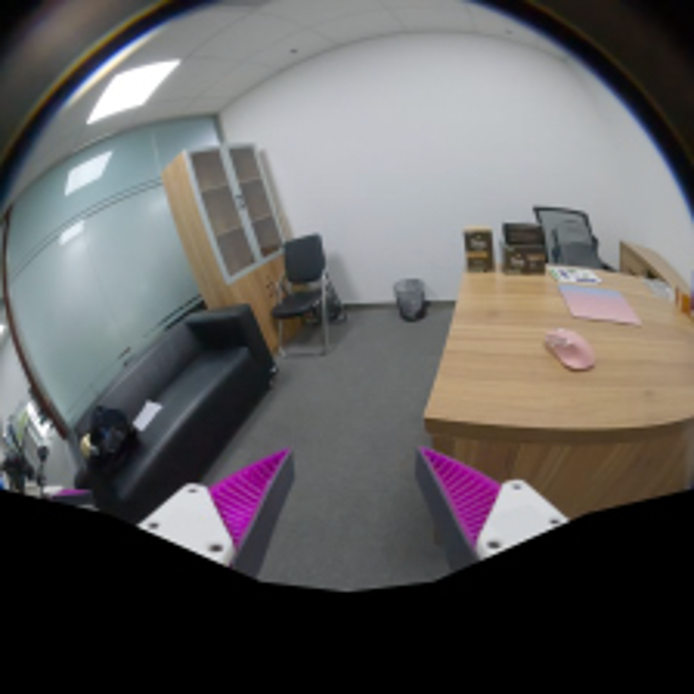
Operator: Need depth of the wooden cabinet @ 230,218 from the camera. Write "null" for anything that's not in the picture.
Robot: approximately 1.78 m
Operator: What's the camera's distance to the black sofa @ 171,398? Write "null" for anything that's not in the picture.
Robot: approximately 1.35 m
